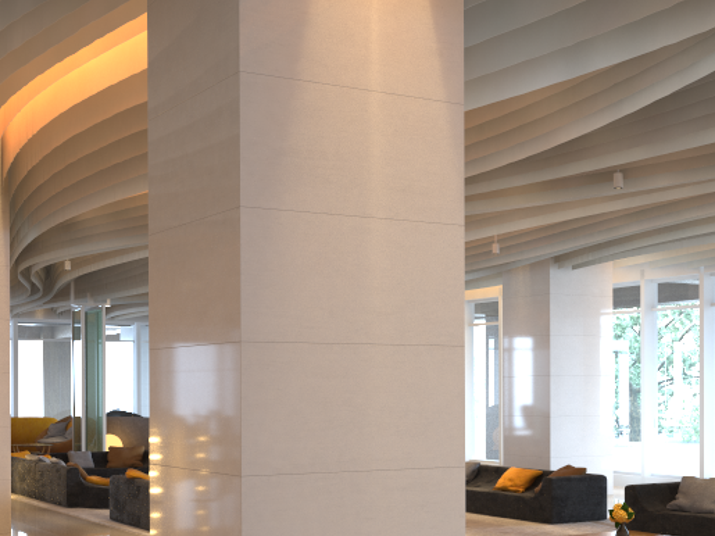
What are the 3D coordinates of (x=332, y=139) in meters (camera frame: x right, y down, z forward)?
(-0.12, -0.61, 6.08)

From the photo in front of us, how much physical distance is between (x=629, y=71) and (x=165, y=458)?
3865mm

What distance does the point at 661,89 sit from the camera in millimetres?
7852

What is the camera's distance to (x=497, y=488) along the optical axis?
16.1 m

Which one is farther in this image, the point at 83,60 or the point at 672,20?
the point at 83,60

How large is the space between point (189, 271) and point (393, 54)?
4.90ft

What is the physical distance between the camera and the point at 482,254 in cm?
1823

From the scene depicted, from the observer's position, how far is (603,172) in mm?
11506

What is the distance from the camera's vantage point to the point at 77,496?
17.5m

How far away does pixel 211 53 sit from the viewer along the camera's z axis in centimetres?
619

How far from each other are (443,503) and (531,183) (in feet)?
21.0

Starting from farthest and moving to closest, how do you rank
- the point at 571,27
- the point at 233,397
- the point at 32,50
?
the point at 32,50, the point at 571,27, the point at 233,397

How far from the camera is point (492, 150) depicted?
10.1 meters

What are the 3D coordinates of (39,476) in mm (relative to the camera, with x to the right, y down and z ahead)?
(-4757, 3141, 18648)

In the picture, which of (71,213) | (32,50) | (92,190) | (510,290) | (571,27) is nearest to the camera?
(571,27)

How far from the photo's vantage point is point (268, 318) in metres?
5.84

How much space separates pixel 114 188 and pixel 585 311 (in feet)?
29.4

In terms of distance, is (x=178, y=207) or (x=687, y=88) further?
(x=687, y=88)

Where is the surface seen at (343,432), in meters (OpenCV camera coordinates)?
(-0.07, 0.80, 5.97)

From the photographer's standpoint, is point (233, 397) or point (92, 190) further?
point (92, 190)

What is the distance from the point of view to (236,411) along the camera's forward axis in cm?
577

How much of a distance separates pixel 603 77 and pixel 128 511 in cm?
907

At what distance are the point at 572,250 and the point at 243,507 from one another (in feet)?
41.7
